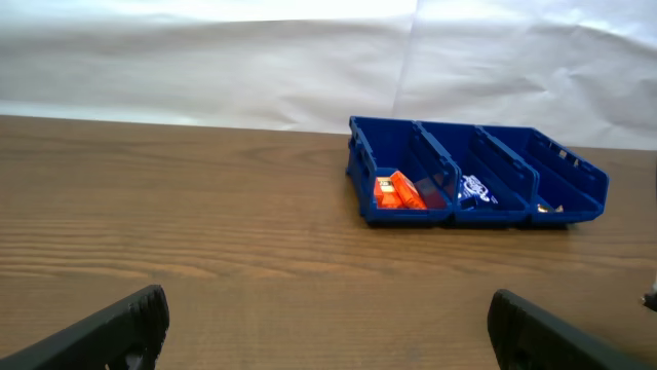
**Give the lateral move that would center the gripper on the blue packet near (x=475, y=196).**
Right 6.7 inches

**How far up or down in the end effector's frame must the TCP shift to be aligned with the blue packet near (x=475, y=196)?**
Down 4.7 inches

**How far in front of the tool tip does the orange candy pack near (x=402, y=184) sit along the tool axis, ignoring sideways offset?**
About 12.7 inches

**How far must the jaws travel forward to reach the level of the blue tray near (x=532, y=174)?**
About 11.7 inches

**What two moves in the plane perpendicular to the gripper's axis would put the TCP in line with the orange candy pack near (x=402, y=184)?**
Right 3.4 inches, then down 4.6 inches

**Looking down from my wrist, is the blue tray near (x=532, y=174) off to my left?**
No

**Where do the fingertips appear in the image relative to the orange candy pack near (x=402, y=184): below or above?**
Below

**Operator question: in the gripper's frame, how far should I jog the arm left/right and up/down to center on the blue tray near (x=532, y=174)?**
Right 9.0 inches, then down 3.4 inches

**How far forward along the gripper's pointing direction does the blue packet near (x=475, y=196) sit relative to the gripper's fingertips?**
About 11.8 inches

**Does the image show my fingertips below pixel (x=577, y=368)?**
No

